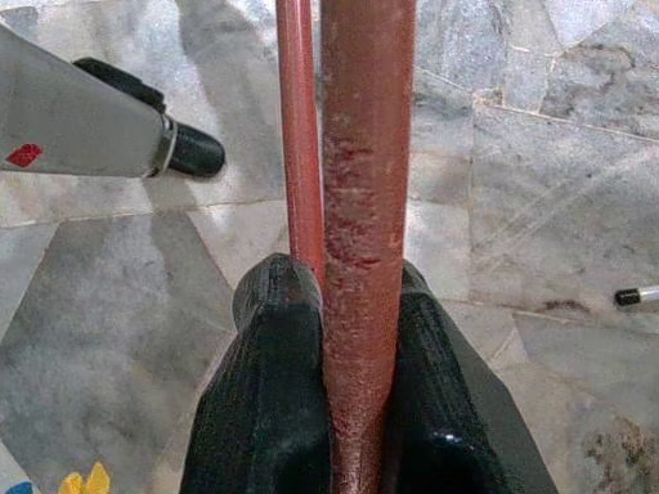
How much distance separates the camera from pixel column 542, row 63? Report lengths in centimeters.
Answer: 80.9 cm.
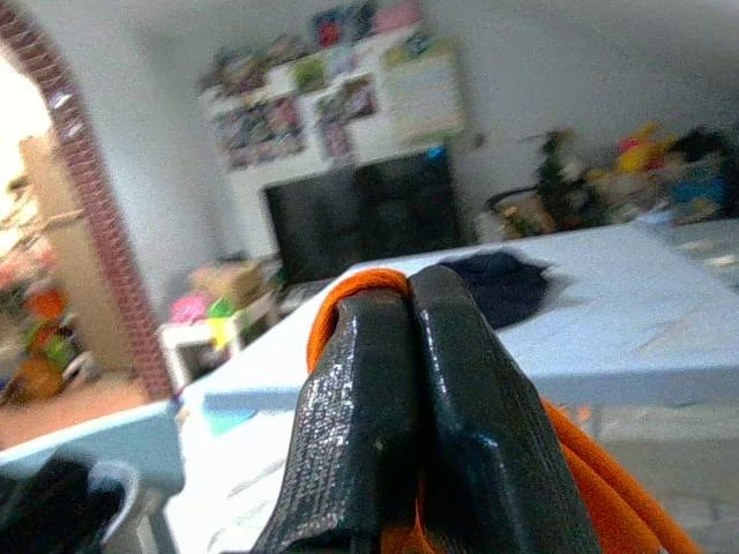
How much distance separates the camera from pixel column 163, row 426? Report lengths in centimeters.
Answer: 93.9 cm.
